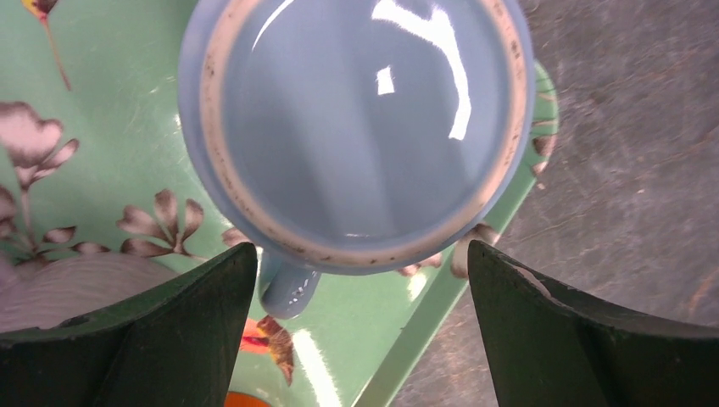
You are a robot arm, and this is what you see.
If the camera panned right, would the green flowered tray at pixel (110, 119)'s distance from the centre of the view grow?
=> yes
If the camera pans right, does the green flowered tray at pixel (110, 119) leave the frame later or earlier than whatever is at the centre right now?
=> earlier
